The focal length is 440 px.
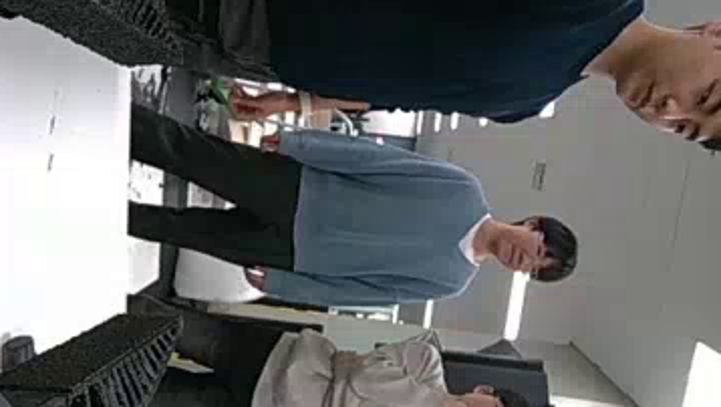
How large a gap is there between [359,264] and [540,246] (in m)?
0.554

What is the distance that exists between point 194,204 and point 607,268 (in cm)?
272.3

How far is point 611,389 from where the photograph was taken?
2.636 metres

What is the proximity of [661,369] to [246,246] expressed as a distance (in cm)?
229.5

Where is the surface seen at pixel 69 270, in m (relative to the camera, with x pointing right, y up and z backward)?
(-0.317, -0.074, -0.463)

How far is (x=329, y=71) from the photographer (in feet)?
2.371

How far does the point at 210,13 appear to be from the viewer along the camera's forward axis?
1.364 ft

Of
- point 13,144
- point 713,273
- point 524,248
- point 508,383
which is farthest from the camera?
point 713,273

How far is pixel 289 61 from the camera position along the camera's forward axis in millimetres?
738

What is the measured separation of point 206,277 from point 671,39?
2358mm

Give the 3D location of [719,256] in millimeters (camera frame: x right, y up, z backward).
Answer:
(1651, -245, -2065)

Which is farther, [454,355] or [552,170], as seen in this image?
[552,170]

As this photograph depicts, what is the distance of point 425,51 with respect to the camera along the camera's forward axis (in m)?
0.639

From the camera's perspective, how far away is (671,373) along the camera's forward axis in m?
2.294

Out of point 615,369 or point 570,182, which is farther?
point 570,182

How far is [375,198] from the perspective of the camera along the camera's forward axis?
1.399 m

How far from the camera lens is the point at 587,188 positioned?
335.2cm

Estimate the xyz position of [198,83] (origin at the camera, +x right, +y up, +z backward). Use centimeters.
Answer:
(-96.6, 71.4, -253.6)

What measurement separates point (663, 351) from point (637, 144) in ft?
4.062

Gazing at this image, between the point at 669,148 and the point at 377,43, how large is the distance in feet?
8.248

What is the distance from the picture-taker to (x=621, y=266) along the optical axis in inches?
110.92

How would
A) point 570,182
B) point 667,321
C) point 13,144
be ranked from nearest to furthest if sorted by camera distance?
1. point 13,144
2. point 667,321
3. point 570,182

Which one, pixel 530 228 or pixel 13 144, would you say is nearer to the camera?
pixel 13 144
